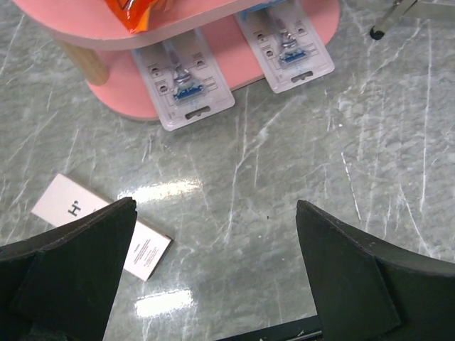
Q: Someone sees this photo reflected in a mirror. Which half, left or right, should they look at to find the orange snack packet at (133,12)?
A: Right.
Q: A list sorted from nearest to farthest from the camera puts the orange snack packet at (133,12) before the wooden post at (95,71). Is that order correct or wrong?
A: Correct.
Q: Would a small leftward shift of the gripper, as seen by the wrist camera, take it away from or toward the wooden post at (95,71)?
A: Toward.
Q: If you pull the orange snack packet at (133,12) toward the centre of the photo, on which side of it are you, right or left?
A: Right.
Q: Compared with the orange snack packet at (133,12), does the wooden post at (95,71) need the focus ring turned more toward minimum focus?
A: No.
